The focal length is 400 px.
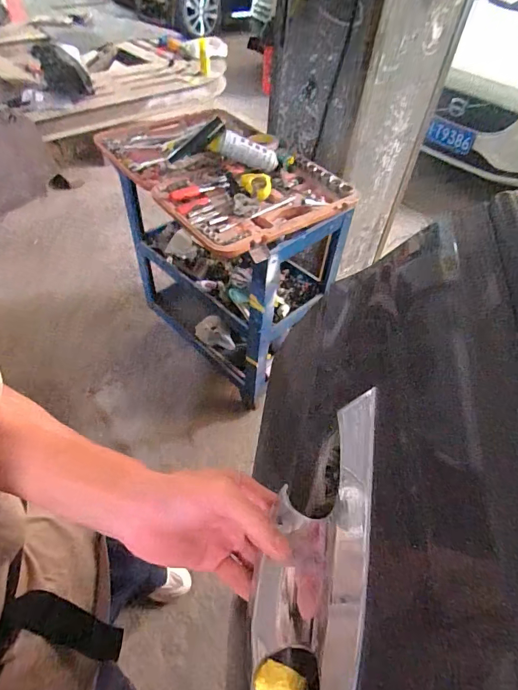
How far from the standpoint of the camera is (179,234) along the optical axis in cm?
154.2

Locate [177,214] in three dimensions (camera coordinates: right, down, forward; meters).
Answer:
(-0.200, -0.321, 0.973)

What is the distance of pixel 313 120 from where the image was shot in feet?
4.025

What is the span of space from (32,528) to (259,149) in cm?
102.3

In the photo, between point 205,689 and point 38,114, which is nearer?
point 205,689

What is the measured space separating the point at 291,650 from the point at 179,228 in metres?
1.482

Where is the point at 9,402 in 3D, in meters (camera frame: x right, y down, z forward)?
(-0.201, 0.046, 0.318)

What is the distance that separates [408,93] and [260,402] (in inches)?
44.79

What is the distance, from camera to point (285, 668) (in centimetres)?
24.9

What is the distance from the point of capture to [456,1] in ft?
3.474

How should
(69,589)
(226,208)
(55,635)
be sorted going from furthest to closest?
(226,208)
(69,589)
(55,635)

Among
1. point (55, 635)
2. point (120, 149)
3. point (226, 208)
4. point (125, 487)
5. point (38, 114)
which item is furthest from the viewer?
point (38, 114)

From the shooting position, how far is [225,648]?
3.721ft

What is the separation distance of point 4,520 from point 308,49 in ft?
4.139

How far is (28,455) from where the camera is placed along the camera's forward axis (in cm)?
30.7

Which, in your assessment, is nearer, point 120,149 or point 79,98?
point 120,149

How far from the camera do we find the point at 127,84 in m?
2.376

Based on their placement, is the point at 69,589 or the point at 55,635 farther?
the point at 69,589

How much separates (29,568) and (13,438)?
0.162m

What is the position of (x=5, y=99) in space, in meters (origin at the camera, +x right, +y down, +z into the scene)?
(-1.393, -1.350, 2.164)

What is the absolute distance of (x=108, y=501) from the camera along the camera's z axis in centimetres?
29.3

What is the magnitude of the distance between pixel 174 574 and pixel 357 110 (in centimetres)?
144.6

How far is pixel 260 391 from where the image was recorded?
5.166 feet
